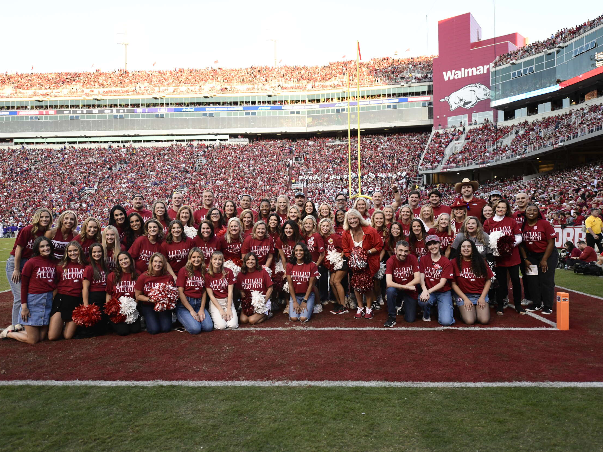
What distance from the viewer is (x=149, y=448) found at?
3.04 metres

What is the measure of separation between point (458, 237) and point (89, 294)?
5.57m

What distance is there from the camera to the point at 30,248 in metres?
6.00

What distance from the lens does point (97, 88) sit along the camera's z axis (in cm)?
5241

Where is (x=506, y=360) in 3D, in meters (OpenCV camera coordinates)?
(2.25, 1.47, 4.77)

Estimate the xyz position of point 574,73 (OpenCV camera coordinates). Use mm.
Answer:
(18399, -10284, 29460)

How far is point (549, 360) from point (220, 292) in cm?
421

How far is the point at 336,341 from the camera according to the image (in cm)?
550

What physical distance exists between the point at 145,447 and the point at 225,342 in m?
2.51

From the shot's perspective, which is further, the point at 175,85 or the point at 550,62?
the point at 175,85

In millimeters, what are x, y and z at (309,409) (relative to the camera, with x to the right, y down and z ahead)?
(62, 1549, 3613)

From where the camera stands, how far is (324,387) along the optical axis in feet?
13.3

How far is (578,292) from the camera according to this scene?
339 inches

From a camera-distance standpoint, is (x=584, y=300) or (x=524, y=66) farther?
(x=524, y=66)

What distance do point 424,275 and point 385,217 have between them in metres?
1.33

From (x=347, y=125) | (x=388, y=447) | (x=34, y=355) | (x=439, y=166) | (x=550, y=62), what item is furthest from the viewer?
(x=347, y=125)

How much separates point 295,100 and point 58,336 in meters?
48.5

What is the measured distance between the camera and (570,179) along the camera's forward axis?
2475cm

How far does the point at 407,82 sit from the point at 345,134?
29.6 feet

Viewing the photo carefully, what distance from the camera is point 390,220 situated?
747 centimetres

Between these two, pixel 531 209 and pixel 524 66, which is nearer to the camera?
pixel 531 209

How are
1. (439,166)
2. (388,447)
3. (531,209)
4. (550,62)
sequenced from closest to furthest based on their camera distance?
1. (388,447)
2. (531,209)
3. (550,62)
4. (439,166)

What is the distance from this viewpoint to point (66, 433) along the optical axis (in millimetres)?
3249
